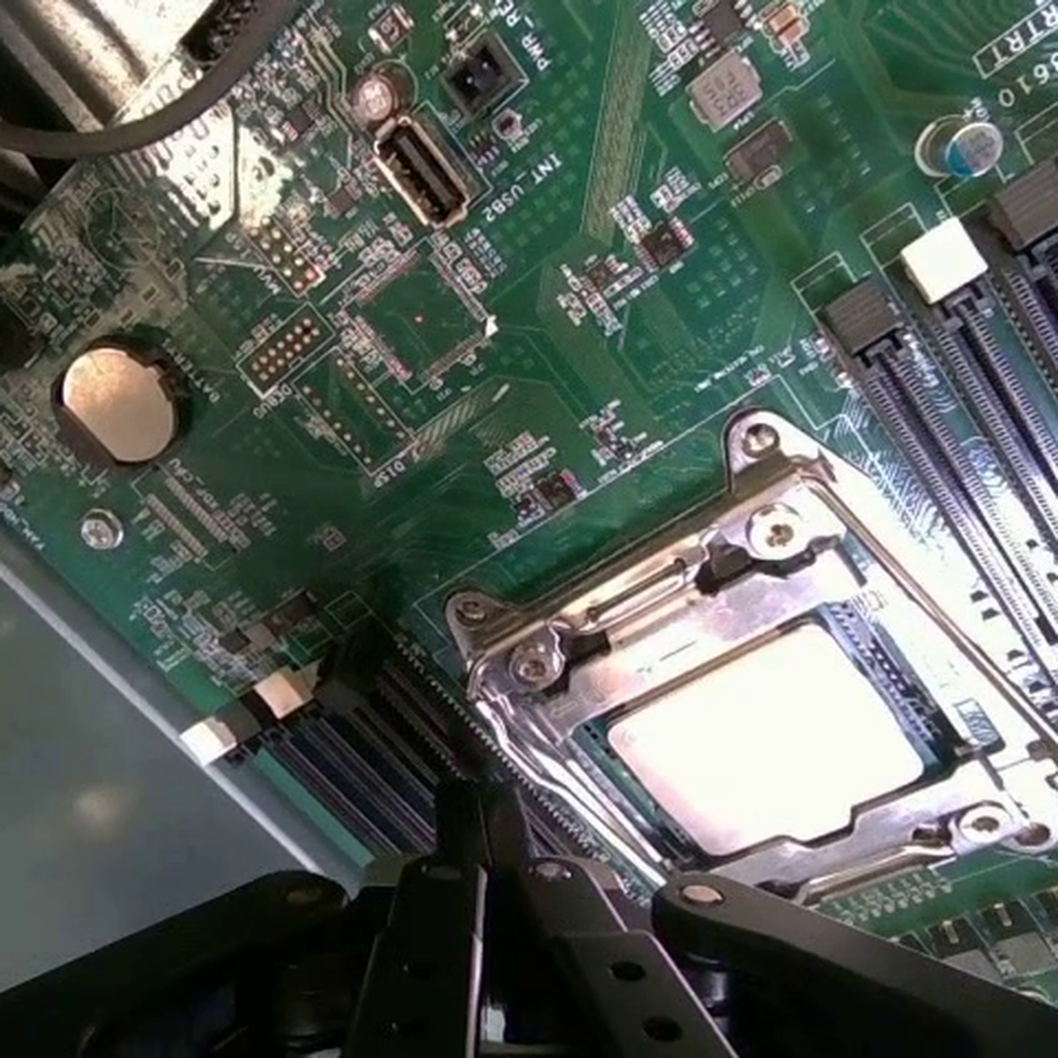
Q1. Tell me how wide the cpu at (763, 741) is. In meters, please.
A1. ~0.042 m

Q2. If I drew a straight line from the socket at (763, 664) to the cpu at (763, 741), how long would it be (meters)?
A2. ~0.016 m

